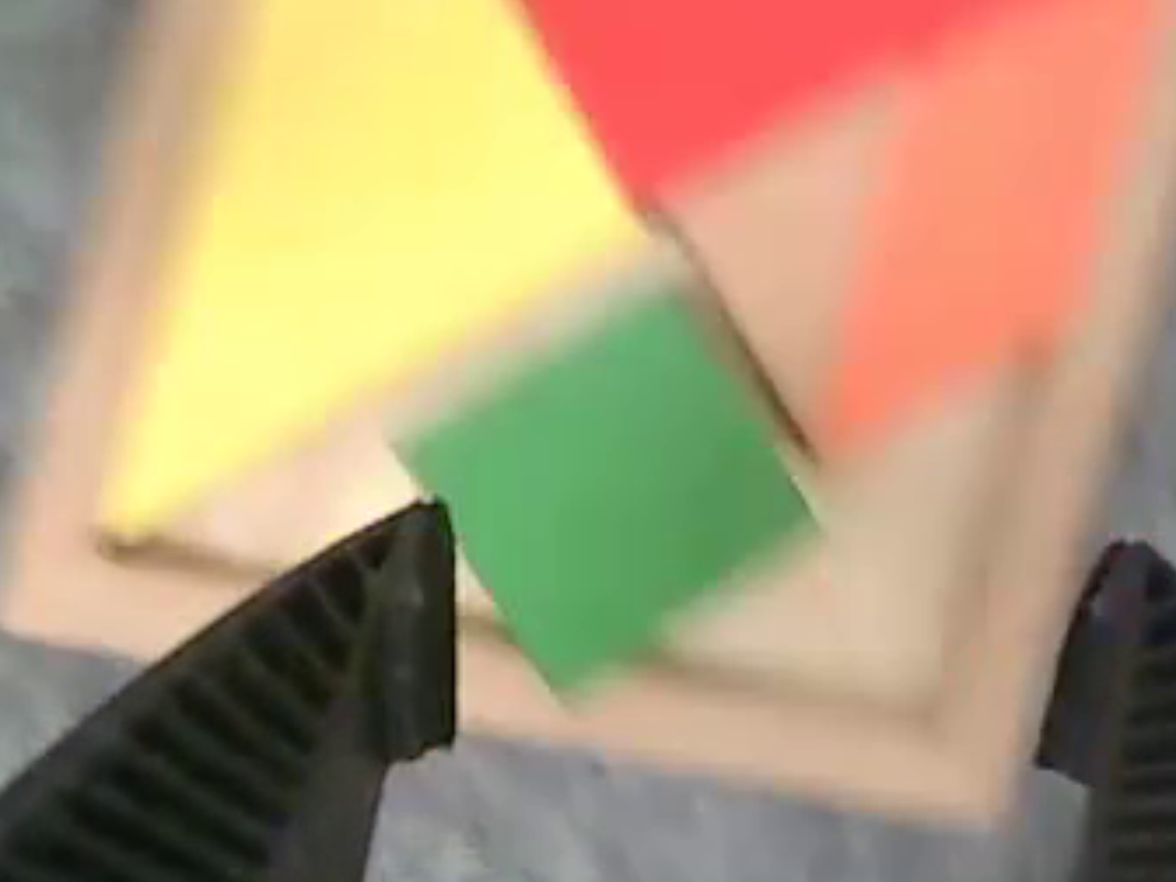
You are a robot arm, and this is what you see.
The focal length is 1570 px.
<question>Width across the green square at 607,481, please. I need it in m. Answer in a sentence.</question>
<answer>To grasp the green square at 607,481, the gripper must open about 0.038 m.</answer>
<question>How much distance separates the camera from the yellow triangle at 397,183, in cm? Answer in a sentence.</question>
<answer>Along the camera's viewing axis, the yellow triangle at 397,183 is 17.3 cm out.</answer>
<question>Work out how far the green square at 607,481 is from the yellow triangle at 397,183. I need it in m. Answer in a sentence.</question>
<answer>The 3D distance between the green square at 607,481 and the yellow triangle at 397,183 comes to 0.042 m.</answer>
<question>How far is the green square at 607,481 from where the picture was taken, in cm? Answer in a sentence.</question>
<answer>The distance from the camera to the green square at 607,481 is 18.1 cm.</answer>
